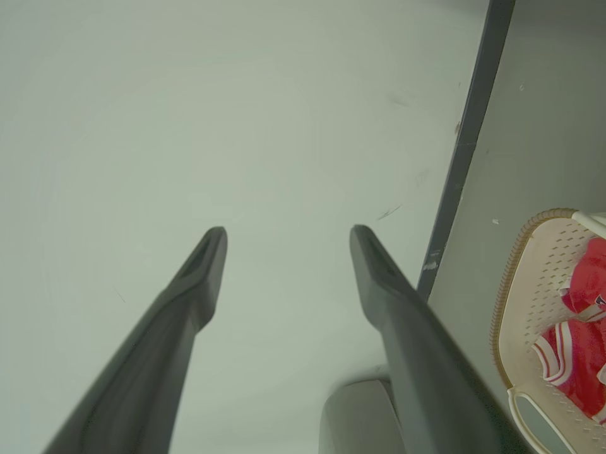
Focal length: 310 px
**Question:** Determine whether point (108,199) or point (21,311) is closer to the camera. Format: JSON
**Answer:** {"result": "point (108,199)"}

**Question:** So how far away from us is point (19,71) in this picture? I need it in centimeters. Format: JSON
**Answer:** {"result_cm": 39.7}

**Question:** What's farther from the viewpoint: point (527,327) or point (296,193)? Format: JSON
**Answer:** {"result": "point (296,193)"}

